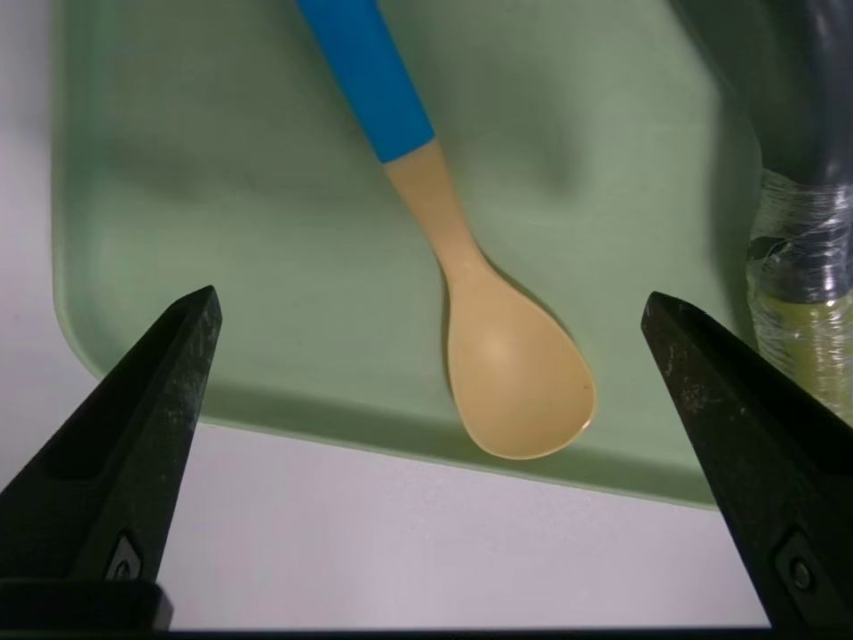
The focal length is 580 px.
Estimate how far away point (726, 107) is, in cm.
14.2
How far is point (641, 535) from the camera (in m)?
0.224
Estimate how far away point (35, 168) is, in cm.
14.3
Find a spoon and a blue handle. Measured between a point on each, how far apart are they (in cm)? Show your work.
Spoon: at (522, 383), depth ≈ 17.5 cm
Blue handle: at (347, 25), depth ≈ 11.4 cm
Gap in the image plane ≈ 9.2 cm
Depth gap = 17.5 - 11.4 = 6.1 cm
Distance = sqrt(gap in the image plane^2 + depth gap^2) = sqrt(9.2^2 + 6.1^2) = 11.0 cm
